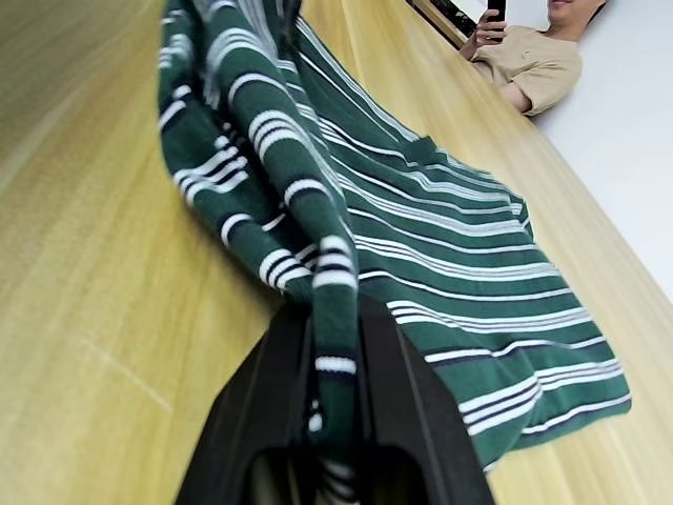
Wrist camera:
1. Tell me whether the spot at (477, 391) is closer to the camera than the spot at (304, 368). True or false?
false
2. The spot at (194, 486) is how far from the camera?
approx. 0.05 meters
3. Depth estimate for the spot at (120, 387), please.
approx. 0.09 meters
